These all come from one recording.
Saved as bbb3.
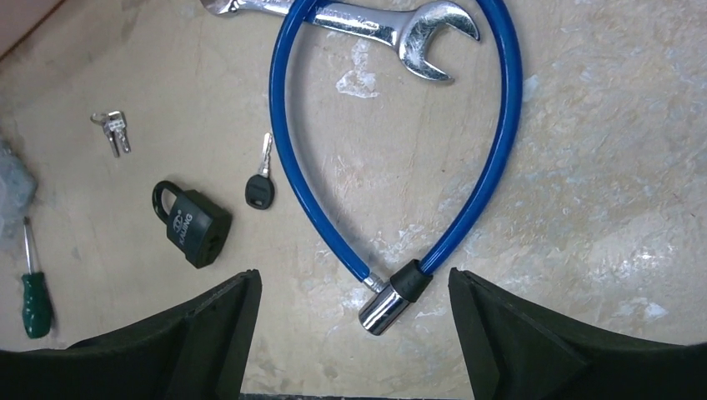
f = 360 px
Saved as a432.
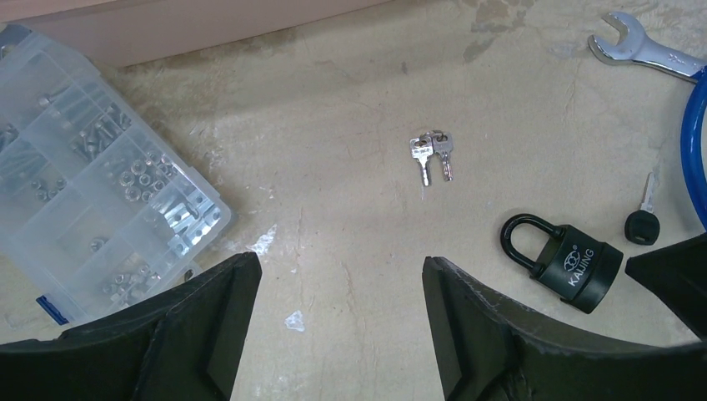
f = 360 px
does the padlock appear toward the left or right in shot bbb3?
left
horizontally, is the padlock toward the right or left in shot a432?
right
